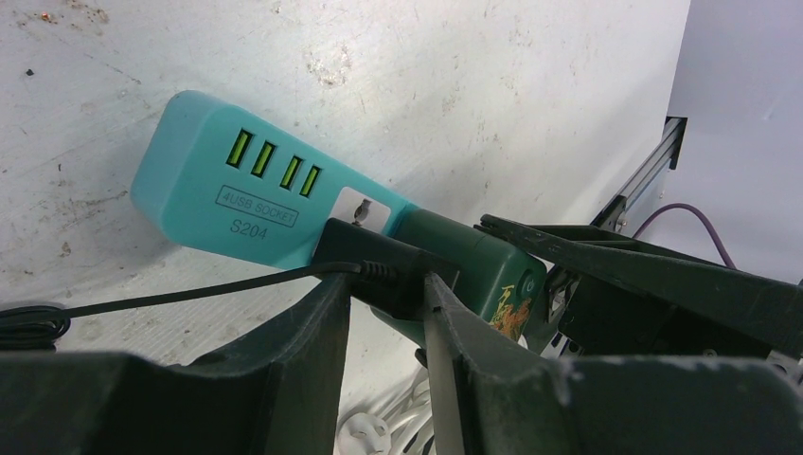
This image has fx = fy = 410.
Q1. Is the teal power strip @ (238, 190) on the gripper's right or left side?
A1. Left.

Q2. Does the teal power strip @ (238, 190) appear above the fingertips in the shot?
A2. Yes.

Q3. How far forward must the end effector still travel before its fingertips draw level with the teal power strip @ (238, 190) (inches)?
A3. 0.7 inches.

